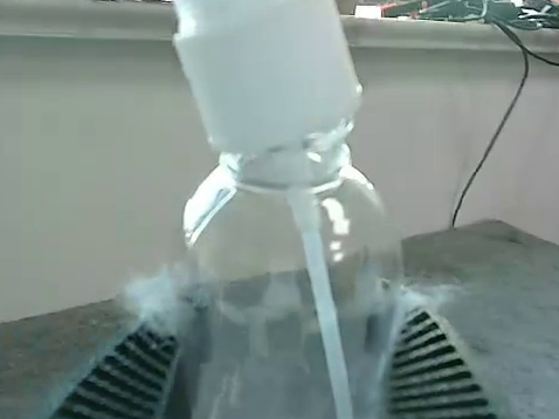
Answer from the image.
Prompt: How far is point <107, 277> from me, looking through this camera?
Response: I'd estimate 476 mm.

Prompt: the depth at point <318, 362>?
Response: Around 108 mm.

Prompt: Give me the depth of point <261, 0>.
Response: Approximately 89 mm.

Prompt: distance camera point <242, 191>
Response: The camera is 102 mm from point <242, 191>.

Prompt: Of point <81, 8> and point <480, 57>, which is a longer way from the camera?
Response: Point <480, 57> is the farther one.

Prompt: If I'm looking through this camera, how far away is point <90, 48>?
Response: I'd estimate 401 mm.

